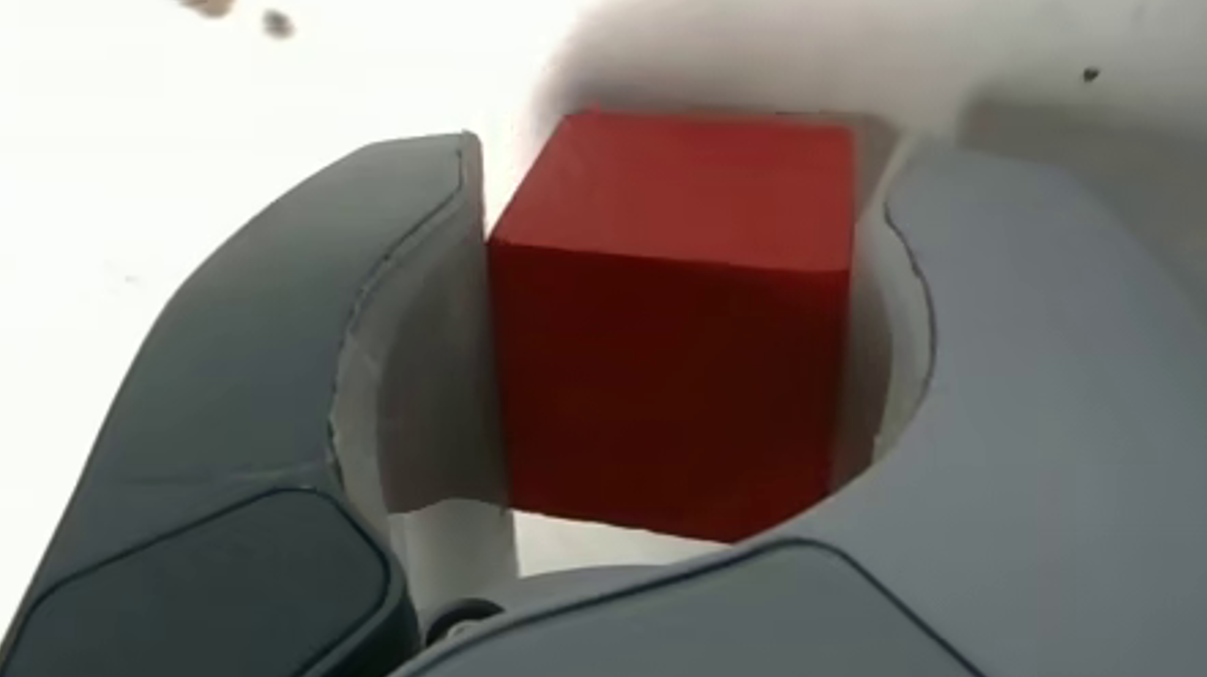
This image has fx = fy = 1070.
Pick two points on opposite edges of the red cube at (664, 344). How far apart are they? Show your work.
Actual span ≈ 5.6 cm
Edge pixels: (654, 527), (678, 118)
Apparent span = √((678 − 654)² + (527 − 118)²) = 410 px
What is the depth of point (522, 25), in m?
0.160
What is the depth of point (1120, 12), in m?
0.136
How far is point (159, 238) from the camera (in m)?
0.199
